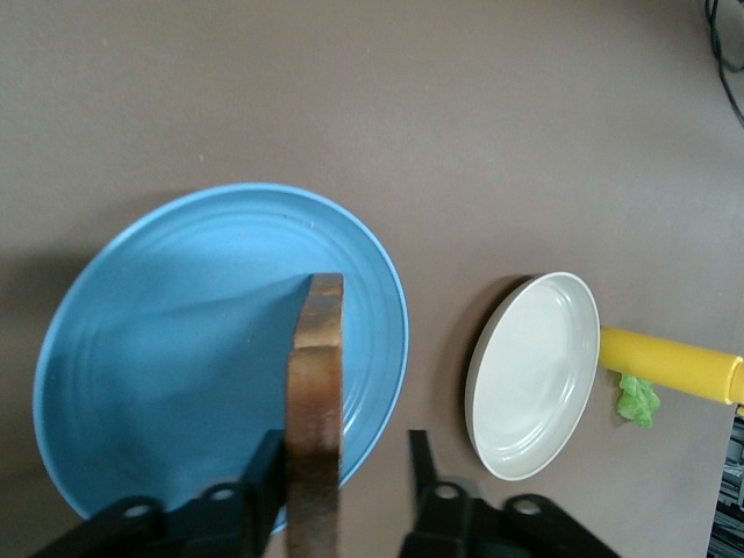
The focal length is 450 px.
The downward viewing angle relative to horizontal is 52°.
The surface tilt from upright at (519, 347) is 89°.
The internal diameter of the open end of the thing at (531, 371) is 0.187 m.
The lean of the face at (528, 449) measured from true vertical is 63°.
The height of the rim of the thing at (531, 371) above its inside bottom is 0.019 m.
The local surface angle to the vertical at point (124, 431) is 82°.
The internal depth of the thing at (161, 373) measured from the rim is 0.016 m.
